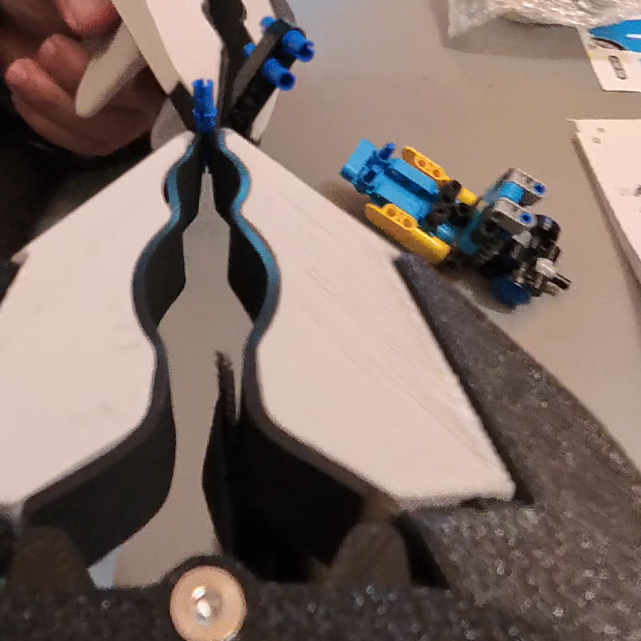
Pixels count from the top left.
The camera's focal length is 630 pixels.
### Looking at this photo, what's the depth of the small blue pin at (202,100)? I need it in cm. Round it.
The camera is 14 cm from the small blue pin at (202,100).

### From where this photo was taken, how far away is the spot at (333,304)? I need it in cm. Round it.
The spot at (333,304) sits about 9 cm away.

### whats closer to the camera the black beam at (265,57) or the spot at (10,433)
It looks like the spot at (10,433) is nearer.

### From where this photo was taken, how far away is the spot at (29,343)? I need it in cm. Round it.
Roughly 8 cm from the viewpoint.

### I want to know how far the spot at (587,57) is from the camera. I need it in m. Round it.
It's 0.37 m away.

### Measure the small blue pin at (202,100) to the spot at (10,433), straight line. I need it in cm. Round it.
About 10 cm apart.

